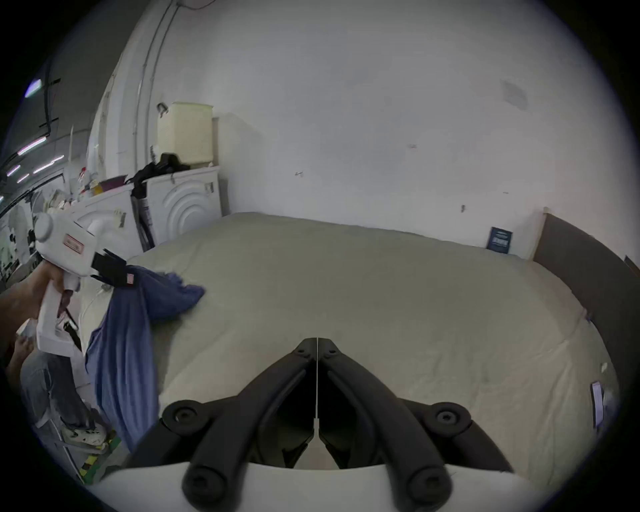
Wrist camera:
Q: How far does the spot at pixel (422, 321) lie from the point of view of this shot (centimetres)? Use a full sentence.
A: The spot at pixel (422, 321) appears at a camera distance of 36.8 centimetres.
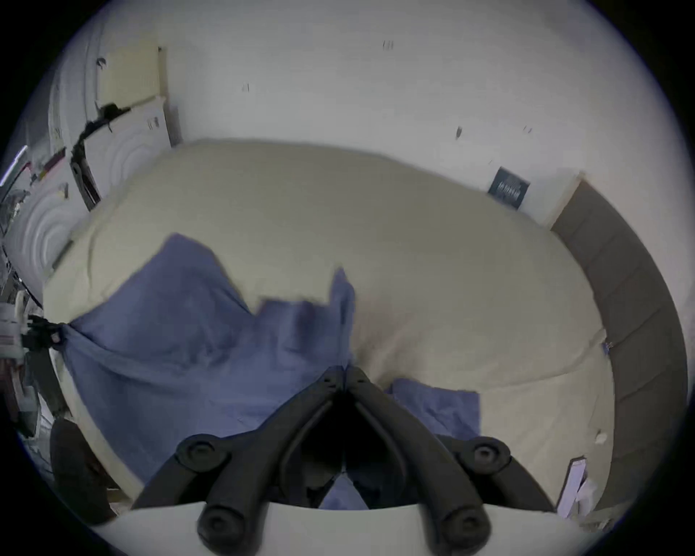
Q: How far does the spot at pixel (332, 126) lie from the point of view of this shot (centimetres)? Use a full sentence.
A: The spot at pixel (332, 126) appears at a camera distance of 72.5 centimetres.
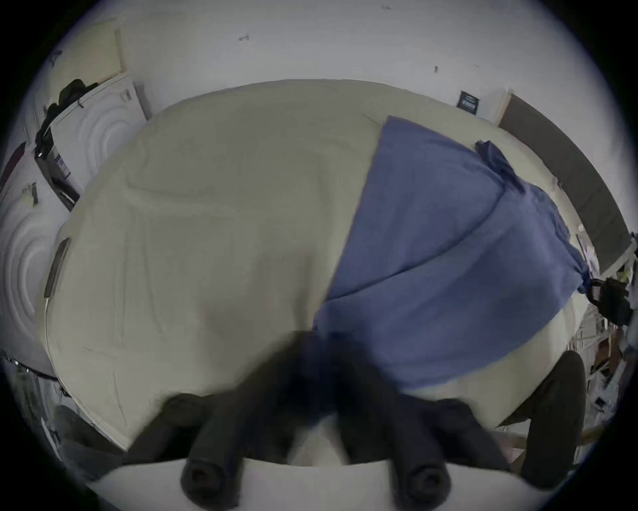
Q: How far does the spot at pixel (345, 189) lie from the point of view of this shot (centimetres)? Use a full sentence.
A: The spot at pixel (345, 189) appears at a camera distance of 19.0 centimetres.
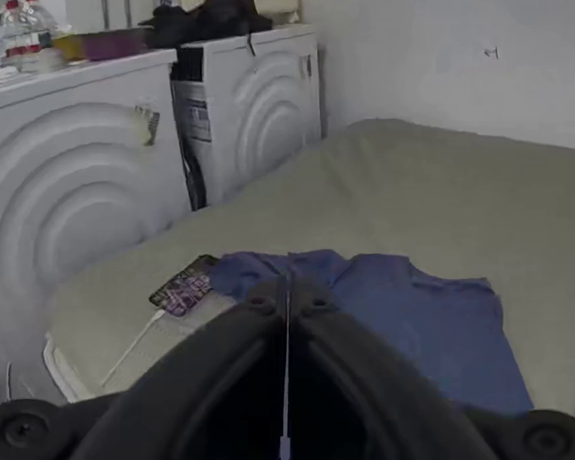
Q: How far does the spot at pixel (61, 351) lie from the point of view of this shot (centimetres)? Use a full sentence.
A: The spot at pixel (61, 351) appears at a camera distance of 48.6 centimetres.
